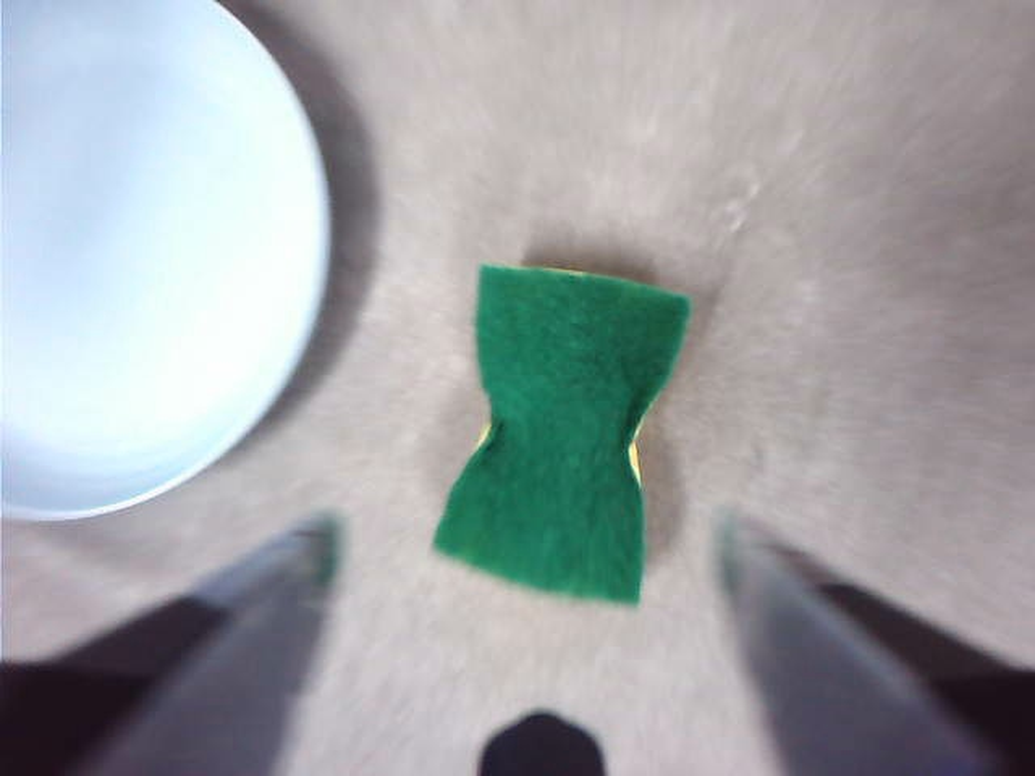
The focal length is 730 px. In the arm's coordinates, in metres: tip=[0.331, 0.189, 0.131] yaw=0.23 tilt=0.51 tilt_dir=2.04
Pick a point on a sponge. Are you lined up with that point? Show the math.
Sponge: pixel (560, 430)
Where the gripper would land: (566, 506)
Gap right in the picture ≈ -0.002 m
Gap up in the picture ≈ 0.024 m
Picture right, in the arm's axes = (cos(yaw), sin(yaw)) = (cos(0.23), sin(0.23)) = (0.974, 0.228)
Picture up, in the arm's axes = (-sin(yaw), cos(yaw)) = (-0.228, 0.974)
Move = gap right × picture right + gap up × picture up = -0.002 × (0.974, 0.228) + 0.024 × (-0.228, 0.974) = (-0.007, 0.023) m
Goal = tip + move = (0.331, 0.189) + (-0.007, 0.023) = (0.324, 0.212) m
Distance to move = √((-0.007)² + 0.023²) = 0.024 m
Lined up (within 0.02 m)? 0.024 ≥ 0.02, so no
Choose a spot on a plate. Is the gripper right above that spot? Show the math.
Plate: pixel (138, 244)
Where the gripper would land: (566, 506)
Gap right in the picture ≈ -0.168 m
Gap up in the picture ≈ 0.096 m
Picture right, in the arm's axes = (cos(yaw), sin(yaw)) = (cos(0.23), sin(0.23)) = (0.974, 0.228)
Picture up, in the arm's axes = (-sin(yaw), cos(yaw)) = (-0.228, 0.974)
Move = gap right × picture right + gap up × picture up = -0.168 × (0.974, 0.228) + 0.096 × (-0.228, 0.974) = (-0.186, 0.055) m
Goal = tip + move = (0.331, 0.189) + (-0.186, 0.055) = (0.145, 0.244) m
Distance to move = √((-0.186)² + 0.055²) = 0.194 m
Lined up (within 0.02 m)? 0.194 ≥ 0.02, so no
